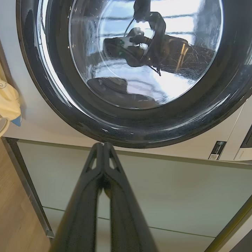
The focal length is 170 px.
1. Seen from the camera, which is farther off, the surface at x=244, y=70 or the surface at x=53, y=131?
The surface at x=53, y=131.
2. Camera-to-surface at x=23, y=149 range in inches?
22.4 in.
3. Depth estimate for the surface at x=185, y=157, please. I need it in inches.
19.4 in.
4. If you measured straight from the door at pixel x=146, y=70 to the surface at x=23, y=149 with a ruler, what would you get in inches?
19.5 in.
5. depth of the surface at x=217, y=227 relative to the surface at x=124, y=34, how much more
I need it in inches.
12.5 in.
